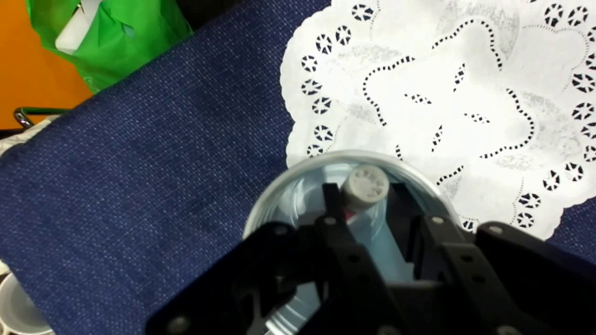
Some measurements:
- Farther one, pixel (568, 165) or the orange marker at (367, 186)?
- Pixel (568, 165)
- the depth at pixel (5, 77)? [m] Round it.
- 0.96 metres
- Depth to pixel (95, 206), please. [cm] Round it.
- 27 centimetres
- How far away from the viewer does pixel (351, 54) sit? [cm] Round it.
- 25 centimetres
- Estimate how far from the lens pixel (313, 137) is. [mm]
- 257 millimetres
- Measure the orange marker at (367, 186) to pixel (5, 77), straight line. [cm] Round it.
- 121 centimetres
